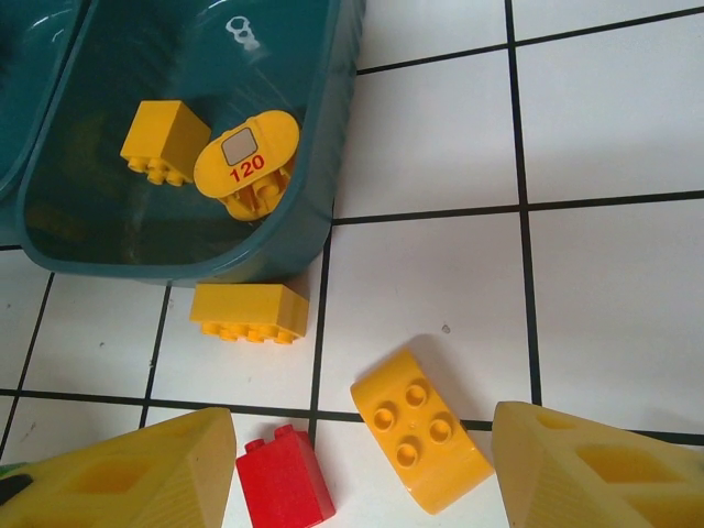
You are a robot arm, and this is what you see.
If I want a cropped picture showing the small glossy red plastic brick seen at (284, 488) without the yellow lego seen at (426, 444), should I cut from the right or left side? right
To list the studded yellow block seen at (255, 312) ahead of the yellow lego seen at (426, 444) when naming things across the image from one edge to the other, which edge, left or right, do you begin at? left
